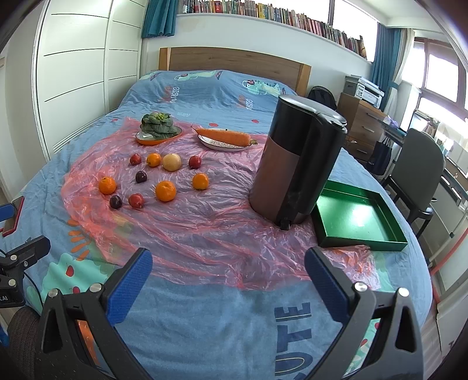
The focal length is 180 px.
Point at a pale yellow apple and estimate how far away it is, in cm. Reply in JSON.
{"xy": [171, 162], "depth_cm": 44.1}
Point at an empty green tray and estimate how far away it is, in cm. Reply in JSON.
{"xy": [355, 218], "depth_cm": 38.7}
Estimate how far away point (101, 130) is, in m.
0.63
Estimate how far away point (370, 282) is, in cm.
24.0
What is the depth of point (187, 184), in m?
0.41
